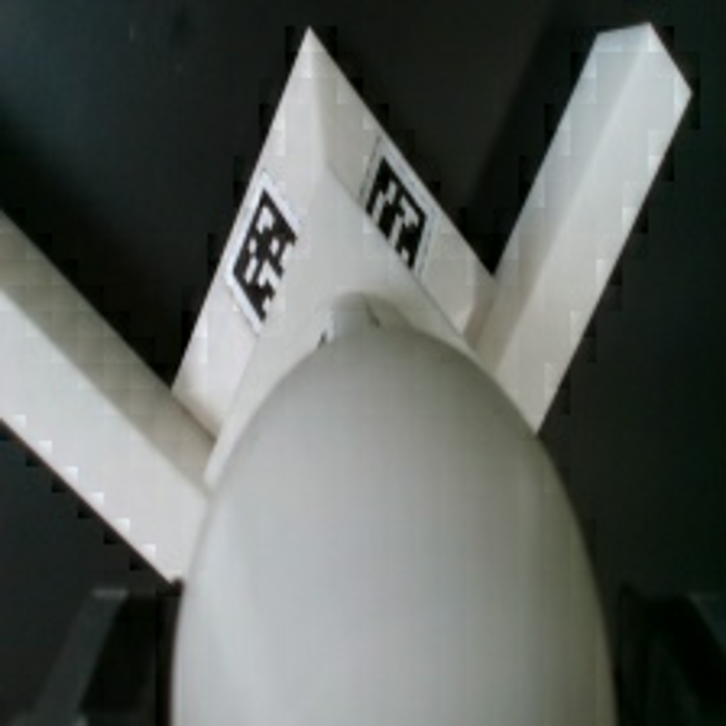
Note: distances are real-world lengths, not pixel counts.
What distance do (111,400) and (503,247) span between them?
145 millimetres

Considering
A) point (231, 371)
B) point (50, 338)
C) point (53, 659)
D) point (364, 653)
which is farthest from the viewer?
point (53, 659)

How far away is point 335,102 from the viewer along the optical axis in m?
0.175

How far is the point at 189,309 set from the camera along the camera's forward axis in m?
0.190

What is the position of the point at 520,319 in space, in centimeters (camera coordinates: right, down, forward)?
(5.2, -0.7, 17.5)

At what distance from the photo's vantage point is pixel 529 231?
0.621ft

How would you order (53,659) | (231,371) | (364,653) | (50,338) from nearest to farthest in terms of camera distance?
(364,653)
(50,338)
(231,371)
(53,659)

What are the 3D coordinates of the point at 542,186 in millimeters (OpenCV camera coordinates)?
(65, -36, 192)

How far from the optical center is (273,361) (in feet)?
0.444

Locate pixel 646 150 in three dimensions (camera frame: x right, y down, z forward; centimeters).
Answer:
(9.2, -3.9, 17.1)

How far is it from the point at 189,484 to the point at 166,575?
0.71 inches

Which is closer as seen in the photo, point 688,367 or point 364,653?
point 364,653

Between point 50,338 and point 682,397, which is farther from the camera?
point 682,397

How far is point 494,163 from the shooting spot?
19.7 centimetres

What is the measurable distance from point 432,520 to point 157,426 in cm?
13.5

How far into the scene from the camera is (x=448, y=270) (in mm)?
188

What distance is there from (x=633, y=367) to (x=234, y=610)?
0.197m

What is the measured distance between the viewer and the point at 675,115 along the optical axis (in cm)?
17.0

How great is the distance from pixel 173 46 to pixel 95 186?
39mm

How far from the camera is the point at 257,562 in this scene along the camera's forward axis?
6.9 cm

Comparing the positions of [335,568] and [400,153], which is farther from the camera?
[400,153]

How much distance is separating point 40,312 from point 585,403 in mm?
204

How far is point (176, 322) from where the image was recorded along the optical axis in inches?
7.49
